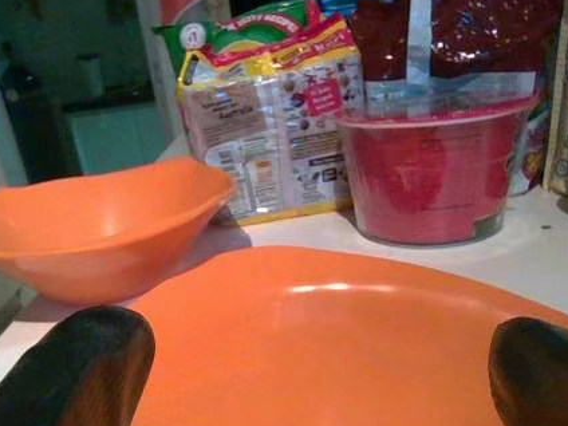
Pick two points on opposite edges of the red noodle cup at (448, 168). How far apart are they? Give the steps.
Actual span ≈ 10.4 cm
Endpoints: (350, 183), (511, 160)
Span in the image = √((511 - 350)² + (183 - 160)²) = 163 px
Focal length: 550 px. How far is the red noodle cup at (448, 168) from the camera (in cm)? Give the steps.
Distance from the camera = focal length · actual span / span in the image = 550 · 10.4 / 163 = 35.1 cm
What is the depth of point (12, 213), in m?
0.395
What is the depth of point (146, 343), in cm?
10.1
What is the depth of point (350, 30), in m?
0.449
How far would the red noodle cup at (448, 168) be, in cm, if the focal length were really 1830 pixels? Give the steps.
Distance from the camera = focal length · actual span / span in the image = 1830 · 10.4 / 163 = 116.8 cm
